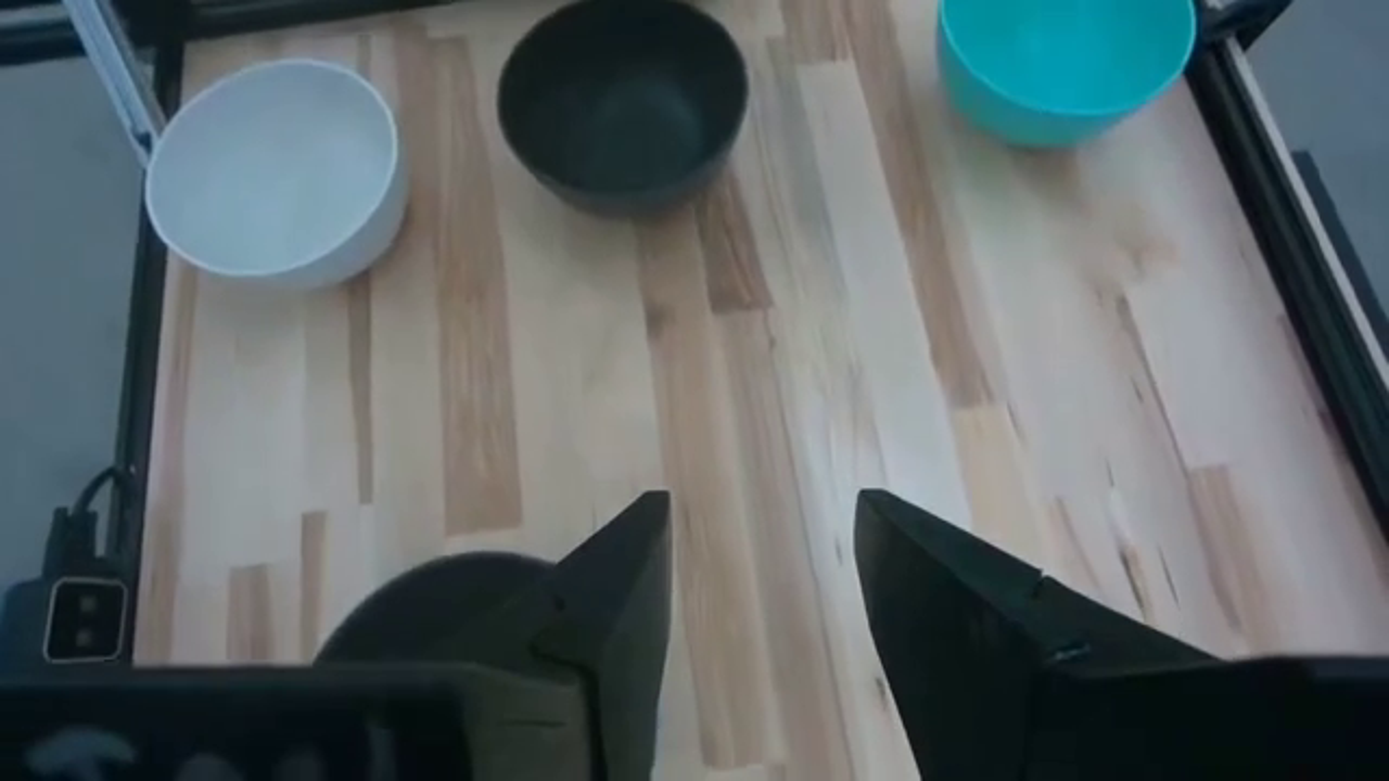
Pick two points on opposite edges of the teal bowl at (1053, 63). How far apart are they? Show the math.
Real size: about 13.3 cm
Edge pixels: (943, 73), (1179, 73)
Size in pixels = 1179 - 943 = 236 px
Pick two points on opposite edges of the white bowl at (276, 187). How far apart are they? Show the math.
Real size: about 15.2 cm
Edge pixels: (148, 173), (404, 173)
Size in pixels = 404 - 148 = 256 px
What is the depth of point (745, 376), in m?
0.443
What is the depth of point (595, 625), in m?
0.065
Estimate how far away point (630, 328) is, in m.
0.455
